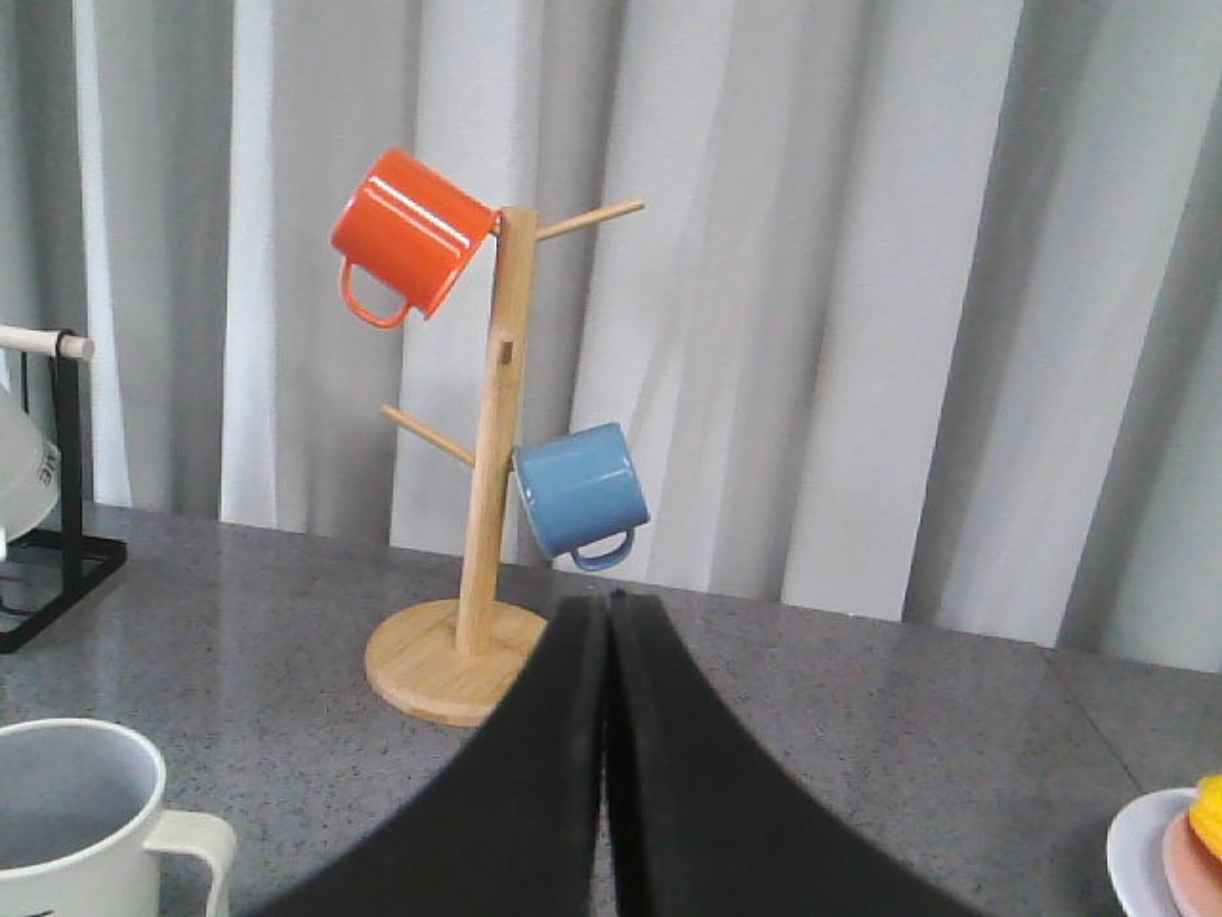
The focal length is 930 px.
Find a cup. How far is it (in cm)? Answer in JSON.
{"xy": [409, 228], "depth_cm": 50.5}
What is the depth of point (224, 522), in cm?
74.8
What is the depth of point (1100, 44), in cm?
60.0
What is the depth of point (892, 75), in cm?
61.6
